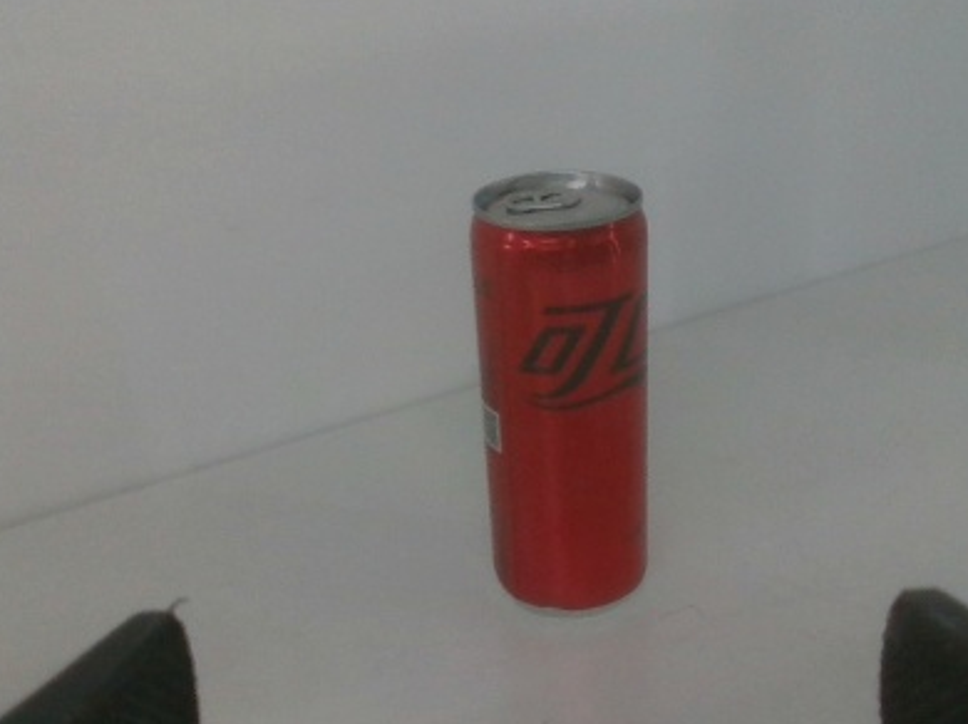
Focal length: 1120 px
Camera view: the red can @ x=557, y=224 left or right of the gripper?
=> right
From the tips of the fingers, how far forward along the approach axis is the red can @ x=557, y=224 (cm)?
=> 21.9
